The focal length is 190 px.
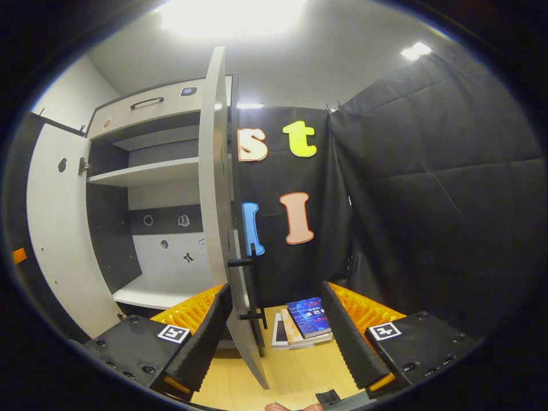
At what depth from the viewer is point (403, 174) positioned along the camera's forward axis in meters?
0.588

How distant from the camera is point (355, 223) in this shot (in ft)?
3.204

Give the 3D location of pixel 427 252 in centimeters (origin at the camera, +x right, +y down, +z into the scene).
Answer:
(58.8, 20.0, 49.1)

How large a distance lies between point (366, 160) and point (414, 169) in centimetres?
29.3

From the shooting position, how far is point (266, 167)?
98.6 centimetres

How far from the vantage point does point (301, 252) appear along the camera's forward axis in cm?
102.1

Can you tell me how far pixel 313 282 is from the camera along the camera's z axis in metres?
1.053

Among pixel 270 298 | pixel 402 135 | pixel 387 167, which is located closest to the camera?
pixel 402 135

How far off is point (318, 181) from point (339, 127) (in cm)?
42.7

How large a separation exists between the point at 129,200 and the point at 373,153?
110.6 cm

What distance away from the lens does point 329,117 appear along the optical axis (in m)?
1.094

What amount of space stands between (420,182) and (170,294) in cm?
101.0

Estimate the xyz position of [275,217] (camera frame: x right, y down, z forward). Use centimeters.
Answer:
(0.8, 7.2, 98.2)

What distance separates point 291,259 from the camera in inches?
39.52

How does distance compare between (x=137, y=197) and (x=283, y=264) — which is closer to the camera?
(x=137, y=197)

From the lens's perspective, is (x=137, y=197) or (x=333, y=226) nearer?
(x=137, y=197)

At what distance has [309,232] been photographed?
1.032 m

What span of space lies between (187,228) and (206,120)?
1.896 feet

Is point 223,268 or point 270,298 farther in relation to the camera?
point 270,298

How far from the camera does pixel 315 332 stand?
51.5cm

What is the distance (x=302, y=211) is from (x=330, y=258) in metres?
0.376

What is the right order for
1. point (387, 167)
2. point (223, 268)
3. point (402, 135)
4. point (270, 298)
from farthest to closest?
point (270, 298) → point (387, 167) → point (402, 135) → point (223, 268)

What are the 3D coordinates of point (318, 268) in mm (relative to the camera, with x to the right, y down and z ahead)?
(278, 445, 1063)
